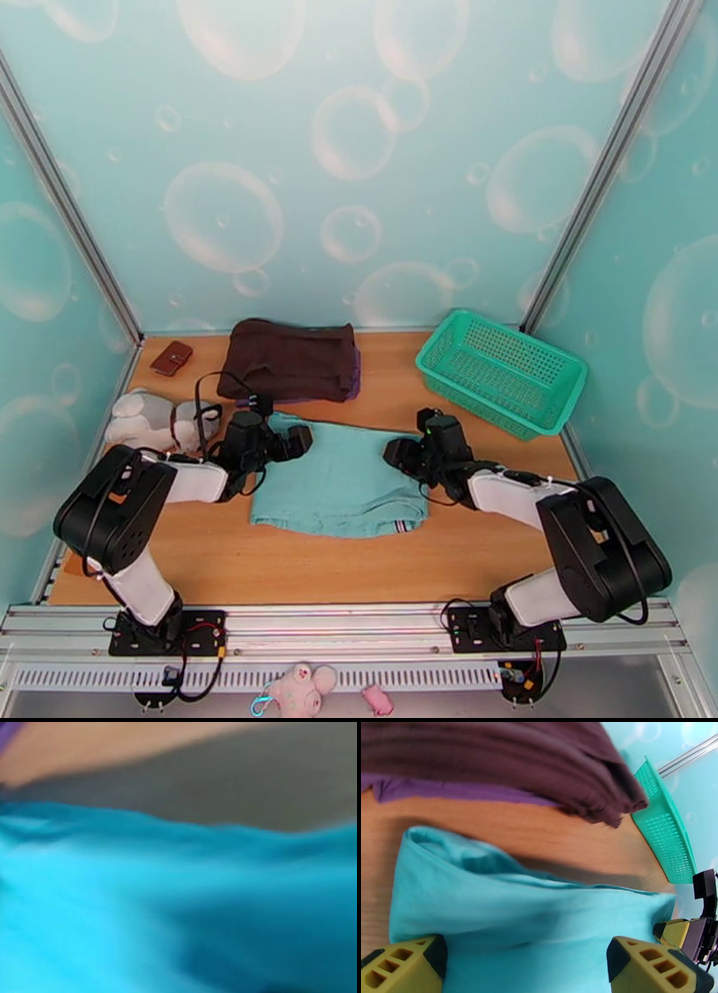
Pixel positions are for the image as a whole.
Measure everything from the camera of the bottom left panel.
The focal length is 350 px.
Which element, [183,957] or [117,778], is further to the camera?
[117,778]

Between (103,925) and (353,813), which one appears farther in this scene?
(103,925)

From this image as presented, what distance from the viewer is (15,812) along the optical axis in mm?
236

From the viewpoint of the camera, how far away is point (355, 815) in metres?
0.098

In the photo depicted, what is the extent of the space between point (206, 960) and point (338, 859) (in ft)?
0.195

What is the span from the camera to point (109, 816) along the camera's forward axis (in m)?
0.169

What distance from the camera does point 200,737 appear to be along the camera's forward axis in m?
0.137

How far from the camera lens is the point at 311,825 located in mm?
107

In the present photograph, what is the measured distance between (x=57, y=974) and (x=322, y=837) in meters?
0.169

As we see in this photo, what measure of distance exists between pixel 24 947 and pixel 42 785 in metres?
0.114

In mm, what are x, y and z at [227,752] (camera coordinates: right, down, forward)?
(19, -40, 129)

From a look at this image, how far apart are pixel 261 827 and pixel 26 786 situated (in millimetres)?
192

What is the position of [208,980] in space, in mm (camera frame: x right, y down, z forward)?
(11, 46, 124)

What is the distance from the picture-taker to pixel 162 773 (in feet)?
0.492

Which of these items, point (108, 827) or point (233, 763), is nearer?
point (233, 763)

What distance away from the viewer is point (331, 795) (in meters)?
0.103

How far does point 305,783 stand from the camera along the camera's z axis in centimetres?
10.9
